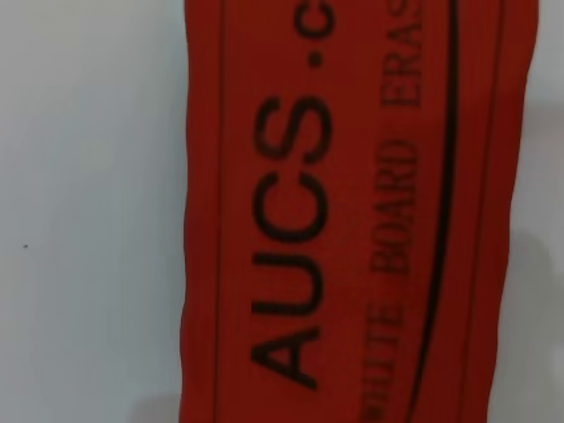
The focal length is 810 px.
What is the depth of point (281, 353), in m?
0.143
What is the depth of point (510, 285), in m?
0.161
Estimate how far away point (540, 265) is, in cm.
16.0
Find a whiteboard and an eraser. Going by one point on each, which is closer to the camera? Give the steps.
Whiteboard: at (45, 200), depth ≈ 16.1 cm
Eraser: at (350, 240), depth ≈ 13.7 cm
Depths: 13.7 < 16.1
Closer: eraser
